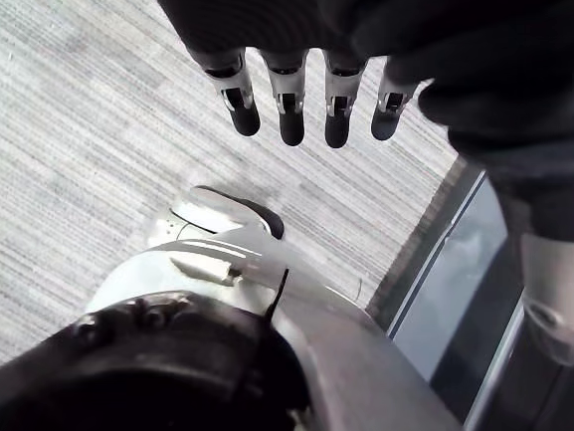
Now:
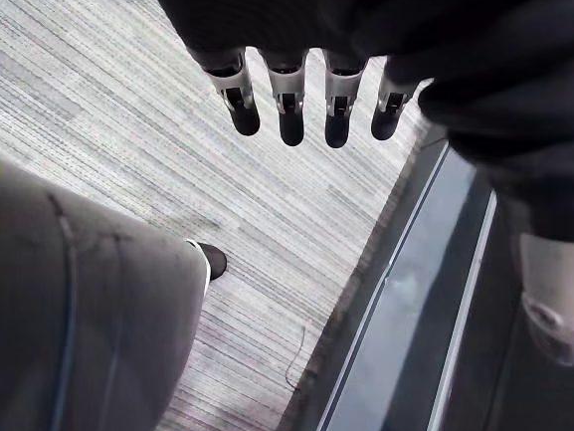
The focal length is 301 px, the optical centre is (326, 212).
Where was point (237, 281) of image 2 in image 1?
[298, 233]
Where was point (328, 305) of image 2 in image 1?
[386, 261]
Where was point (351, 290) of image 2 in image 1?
[410, 248]
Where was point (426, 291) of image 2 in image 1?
[491, 254]
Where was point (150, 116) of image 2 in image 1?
hidden
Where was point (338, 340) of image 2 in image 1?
[393, 295]
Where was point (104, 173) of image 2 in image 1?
[185, 135]
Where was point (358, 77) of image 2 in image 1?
on the gripper
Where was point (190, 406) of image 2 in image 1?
hidden
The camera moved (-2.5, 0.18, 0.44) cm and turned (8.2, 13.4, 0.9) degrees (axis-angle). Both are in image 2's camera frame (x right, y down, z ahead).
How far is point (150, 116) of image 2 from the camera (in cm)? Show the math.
Match in image 1: hidden, so can't triangulate
Depth by eye ≈ 53.3 cm
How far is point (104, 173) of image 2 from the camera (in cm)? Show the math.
Match in image 1: (185, 135)
Lens distortion: small
Without the rotation = (185, 135) rotated by (-8.2, -13.4, -0.9) degrees = (91, 175)
Disparity in x = 91 - 104 = -13 px
Pixels from centre = 91 - 326 = -235 px
Depth = (focal length × move right - pixels from centre × move ahead) / disparity = (301 × (-2.5) - (-235) × 0.44) / (-13) = (-752.5 - (-103.4)) / (-13) = -649.1 / (-13) = 49.9 cm
